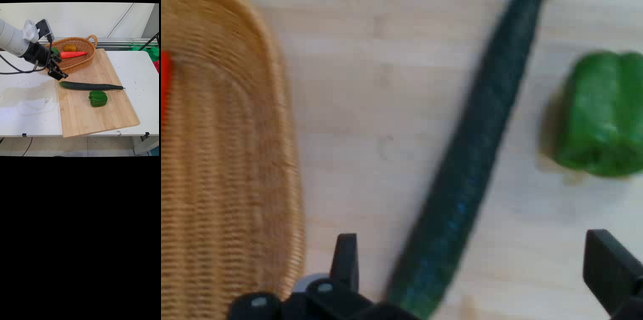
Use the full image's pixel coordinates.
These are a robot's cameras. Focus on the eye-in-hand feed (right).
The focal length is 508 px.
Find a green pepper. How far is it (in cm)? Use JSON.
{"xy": [600, 115], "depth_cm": 32.7}
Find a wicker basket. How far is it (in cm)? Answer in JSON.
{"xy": [231, 212], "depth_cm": 40.4}
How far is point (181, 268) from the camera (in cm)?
39.3
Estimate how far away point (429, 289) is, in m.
0.351
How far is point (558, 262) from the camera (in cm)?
35.8
